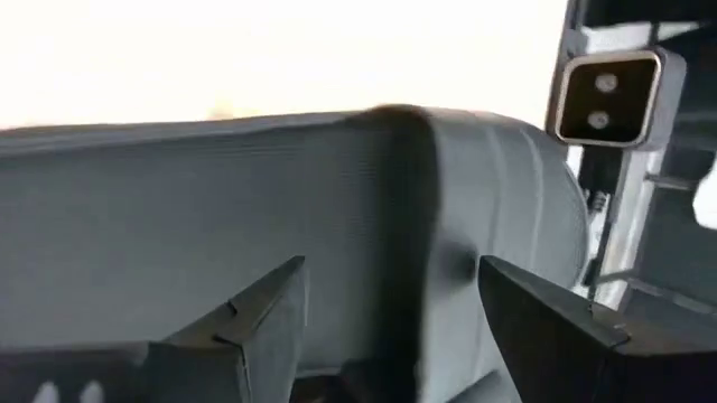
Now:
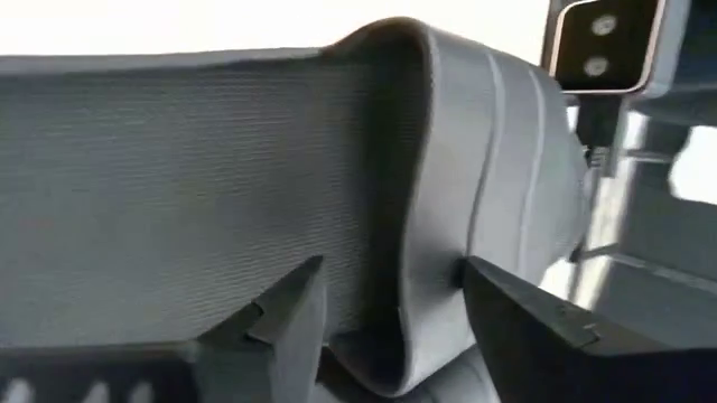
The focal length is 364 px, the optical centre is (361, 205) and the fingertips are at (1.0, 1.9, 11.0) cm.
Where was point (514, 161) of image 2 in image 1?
[520, 208]
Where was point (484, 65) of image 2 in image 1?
[483, 138]
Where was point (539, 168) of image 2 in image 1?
[542, 212]
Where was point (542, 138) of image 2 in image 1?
[542, 191]
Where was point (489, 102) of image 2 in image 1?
[487, 170]
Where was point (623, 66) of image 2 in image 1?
[623, 123]
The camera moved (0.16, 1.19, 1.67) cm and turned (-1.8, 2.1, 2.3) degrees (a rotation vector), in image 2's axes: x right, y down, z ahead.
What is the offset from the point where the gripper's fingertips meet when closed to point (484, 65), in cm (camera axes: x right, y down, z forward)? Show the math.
Match in image 1: (483, 138)
Lens distortion: small
Without the rotation = (483, 138) rotated by (1.8, -2.1, -2.3) degrees = (466, 122)
Disparity in y = 122 - 65 = 57 px
Pixels from centre = 122 - 205 = -83 px
Depth = (focal length * move down - pixels from centre * move ahead) / disparity = (364 * 1.19 - (-83) * 1.67) / 57 = (433.16 - (-138.61)) / 57 = 571.77 / 57 = 10.0 cm
Right of the camera = (x - centre x) * depth / focal length = (484 - 361) * 10.0 / 364 = 3.4 cm
Down from the camera = (y - centre y) * depth / focal length = (65 - 205) * 10.0 / 364 = -3.8 cm
Offset = (right, down, depth) - fingertips = (3.4, -3.8, 10.0) - (1.0, 1.9, 11.0) = (2.4, -5.7, -1.0) cm
Would closing now pinch that exact spot? no
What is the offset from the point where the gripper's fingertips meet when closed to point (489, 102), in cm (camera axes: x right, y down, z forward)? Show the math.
Match in image 1: (487, 170)
Lens distortion: small
Without the rotation = (487, 170) rotated by (1.8, -2.1, -2.3) degrees = (471, 154)
Disparity in y = 154 - 102 = 52 px
Pixels from centre = 154 - 205 = -51 px
Depth = (focal length * move down - pixels from centre * move ahead) / disparity = (364 * 1.19 - (-51) * 1.67) / 52 = (433.16 - (-85.17)) / 52 = 518.33 / 52 = 10.0 cm
Right of the camera = (x - centre x) * depth / focal length = (489 - 361) * 10.0 / 364 = 3.5 cm
Down from the camera = (y - centre y) * depth / focal length = (102 - 205) * 10.0 / 364 = -2.8 cm
Offset = (right, down, depth) - fingertips = (3.5, -2.8, 10.0) - (1.0, 1.9, 11.0) = (2.5, -4.7, -1.0) cm
Would closing now pinch that exact spot? no
